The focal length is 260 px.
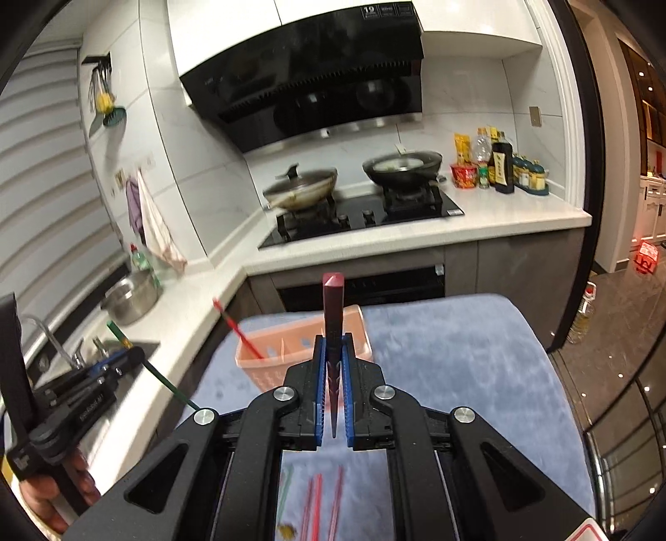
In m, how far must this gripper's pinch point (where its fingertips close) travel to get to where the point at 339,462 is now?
0.282

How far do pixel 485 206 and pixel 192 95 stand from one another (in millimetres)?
1224

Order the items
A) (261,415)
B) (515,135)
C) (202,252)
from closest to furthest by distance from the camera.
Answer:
1. (261,415)
2. (202,252)
3. (515,135)

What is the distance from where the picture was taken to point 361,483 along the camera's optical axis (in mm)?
266

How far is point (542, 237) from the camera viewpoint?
2.220ft

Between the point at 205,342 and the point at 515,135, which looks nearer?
the point at 205,342

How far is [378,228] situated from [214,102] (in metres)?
0.833

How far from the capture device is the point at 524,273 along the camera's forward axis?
2.506 ft

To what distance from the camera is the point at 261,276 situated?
2.956 ft

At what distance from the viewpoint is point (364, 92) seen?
867 mm

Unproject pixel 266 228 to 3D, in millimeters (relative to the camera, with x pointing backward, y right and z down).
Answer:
(-1166, -322, -242)

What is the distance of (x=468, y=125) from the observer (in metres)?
0.990

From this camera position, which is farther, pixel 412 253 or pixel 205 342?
pixel 412 253

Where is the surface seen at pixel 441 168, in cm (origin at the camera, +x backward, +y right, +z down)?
(-114.0, 53.9, -56.2)

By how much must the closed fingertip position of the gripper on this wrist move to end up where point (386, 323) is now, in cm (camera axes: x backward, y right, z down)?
(-40.5, 10.8, 5.6)

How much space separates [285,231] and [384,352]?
702 mm

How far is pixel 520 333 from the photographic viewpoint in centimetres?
39.3

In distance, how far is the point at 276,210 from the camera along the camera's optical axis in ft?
4.549

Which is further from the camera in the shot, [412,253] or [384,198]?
[384,198]

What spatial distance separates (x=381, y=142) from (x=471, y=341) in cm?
104.6

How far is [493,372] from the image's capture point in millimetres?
347

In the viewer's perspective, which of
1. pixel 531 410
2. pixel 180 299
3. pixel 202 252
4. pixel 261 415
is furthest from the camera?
pixel 202 252

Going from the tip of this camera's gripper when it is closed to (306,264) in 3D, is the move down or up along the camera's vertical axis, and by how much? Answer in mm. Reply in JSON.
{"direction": "up", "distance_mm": 86}

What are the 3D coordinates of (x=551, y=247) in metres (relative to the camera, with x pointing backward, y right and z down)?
(-0.689, 0.790, -0.118)

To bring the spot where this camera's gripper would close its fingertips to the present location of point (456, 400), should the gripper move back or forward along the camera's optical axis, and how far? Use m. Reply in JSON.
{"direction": "forward", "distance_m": 0.202}

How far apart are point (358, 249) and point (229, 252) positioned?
1.836ft

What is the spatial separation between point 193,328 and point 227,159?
33.05 inches
